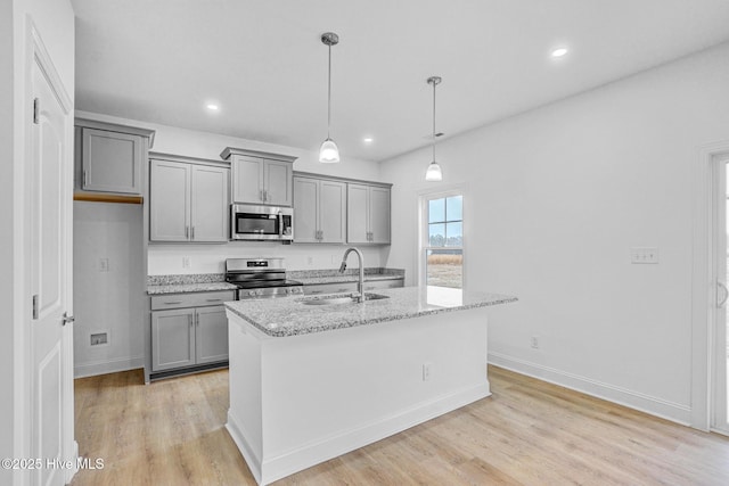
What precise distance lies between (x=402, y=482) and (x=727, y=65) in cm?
336

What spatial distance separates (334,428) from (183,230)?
267 cm

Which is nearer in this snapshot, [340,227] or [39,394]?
[39,394]

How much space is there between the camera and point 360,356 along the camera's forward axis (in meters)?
2.31

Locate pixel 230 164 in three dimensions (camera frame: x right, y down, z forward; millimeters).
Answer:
(-1507, -885, 4086)

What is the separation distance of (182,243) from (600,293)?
4079 mm

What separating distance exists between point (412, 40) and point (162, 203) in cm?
288

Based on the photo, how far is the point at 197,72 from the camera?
2824 millimetres

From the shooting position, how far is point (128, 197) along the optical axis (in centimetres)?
348

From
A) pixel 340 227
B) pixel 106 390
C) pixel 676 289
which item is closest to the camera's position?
pixel 676 289

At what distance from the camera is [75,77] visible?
291cm

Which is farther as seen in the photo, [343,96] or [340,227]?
[340,227]

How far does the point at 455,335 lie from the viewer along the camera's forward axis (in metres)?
2.83

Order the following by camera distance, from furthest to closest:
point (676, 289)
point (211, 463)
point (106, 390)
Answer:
point (106, 390) > point (676, 289) > point (211, 463)

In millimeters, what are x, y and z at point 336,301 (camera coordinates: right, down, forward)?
(-212, 442, 2760)

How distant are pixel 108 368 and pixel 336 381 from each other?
9.59 ft

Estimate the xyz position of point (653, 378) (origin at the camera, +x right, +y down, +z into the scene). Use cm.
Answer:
(220, 103, 276)

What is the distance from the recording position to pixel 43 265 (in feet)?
5.09

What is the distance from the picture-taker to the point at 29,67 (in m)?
1.28

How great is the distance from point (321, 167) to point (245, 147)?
1109mm

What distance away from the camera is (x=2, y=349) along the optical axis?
3.74 ft

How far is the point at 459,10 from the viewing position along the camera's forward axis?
2.12 metres

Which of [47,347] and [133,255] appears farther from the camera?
[133,255]
